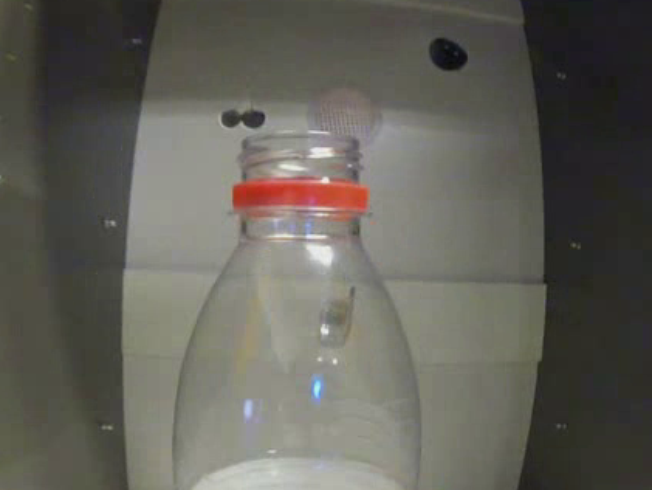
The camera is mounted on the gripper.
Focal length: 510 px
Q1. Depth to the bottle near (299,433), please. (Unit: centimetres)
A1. 9.1 centimetres.

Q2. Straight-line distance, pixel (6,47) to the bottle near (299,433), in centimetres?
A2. 20.9 centimetres.

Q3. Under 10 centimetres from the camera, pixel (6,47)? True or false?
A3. False.

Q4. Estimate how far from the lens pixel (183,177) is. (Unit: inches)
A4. 14.9 inches.

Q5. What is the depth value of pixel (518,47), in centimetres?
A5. 43.7 centimetres.

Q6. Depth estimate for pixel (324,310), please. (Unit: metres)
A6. 0.098 metres.

